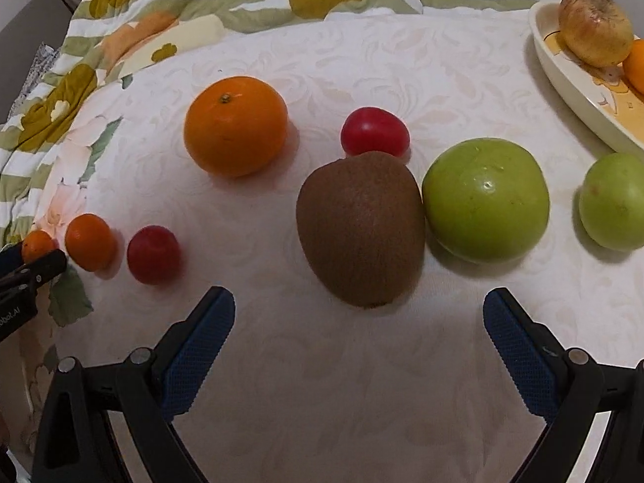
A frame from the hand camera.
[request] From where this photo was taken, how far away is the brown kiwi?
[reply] roughly 0.11m
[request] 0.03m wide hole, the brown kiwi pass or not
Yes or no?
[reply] no
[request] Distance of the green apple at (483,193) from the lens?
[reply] roughly 0.10m
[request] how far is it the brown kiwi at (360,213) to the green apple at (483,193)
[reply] roughly 0.04m
